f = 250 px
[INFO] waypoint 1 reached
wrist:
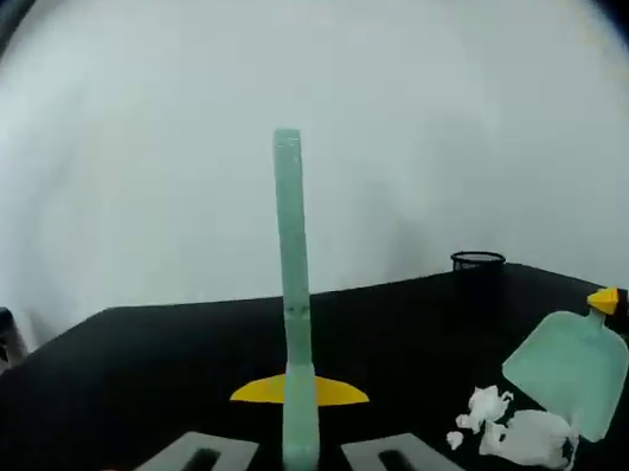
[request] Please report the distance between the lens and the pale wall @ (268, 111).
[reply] ~49.7 centimetres
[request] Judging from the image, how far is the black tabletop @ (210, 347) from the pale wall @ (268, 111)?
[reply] ~47.3 centimetres
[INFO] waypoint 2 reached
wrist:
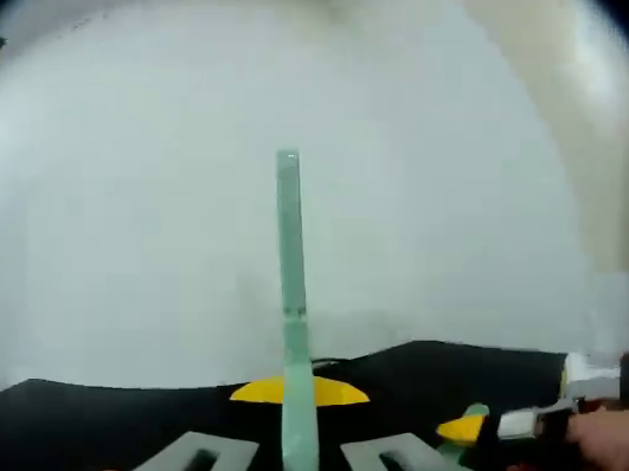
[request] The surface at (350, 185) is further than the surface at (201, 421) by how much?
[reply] ~42.5 centimetres
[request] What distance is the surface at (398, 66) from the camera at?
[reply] ~68.0 centimetres
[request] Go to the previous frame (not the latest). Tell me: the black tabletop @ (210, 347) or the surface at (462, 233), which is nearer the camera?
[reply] The black tabletop @ (210, 347)
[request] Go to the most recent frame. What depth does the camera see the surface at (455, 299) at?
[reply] ~58.1 centimetres
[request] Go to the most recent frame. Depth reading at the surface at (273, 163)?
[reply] ~63.8 centimetres
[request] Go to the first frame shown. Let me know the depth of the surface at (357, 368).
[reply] ~23.0 centimetres
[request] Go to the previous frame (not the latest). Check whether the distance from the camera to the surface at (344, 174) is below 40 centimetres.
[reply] No
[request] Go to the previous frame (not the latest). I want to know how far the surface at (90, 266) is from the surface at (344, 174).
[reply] ~67.5 centimetres
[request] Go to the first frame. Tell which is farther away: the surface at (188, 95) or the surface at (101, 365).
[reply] The surface at (188, 95)
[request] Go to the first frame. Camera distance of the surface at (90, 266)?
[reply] ~44.6 centimetres
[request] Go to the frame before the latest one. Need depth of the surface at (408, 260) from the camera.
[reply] ~57.9 centimetres
